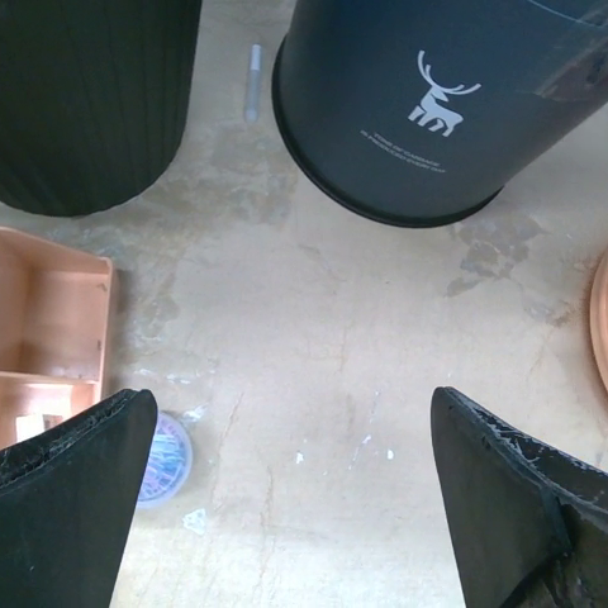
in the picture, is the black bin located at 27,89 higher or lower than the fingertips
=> In the picture, the black bin located at 27,89 appears higher than the fingertips.
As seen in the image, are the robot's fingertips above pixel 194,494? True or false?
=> True.
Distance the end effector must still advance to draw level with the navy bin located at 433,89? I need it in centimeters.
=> Around 20.9 cm forward.
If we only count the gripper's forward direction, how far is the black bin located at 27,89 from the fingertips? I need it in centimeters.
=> About 14.4 cm.
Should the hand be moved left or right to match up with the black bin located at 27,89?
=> left
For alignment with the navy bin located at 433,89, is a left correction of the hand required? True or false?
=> false
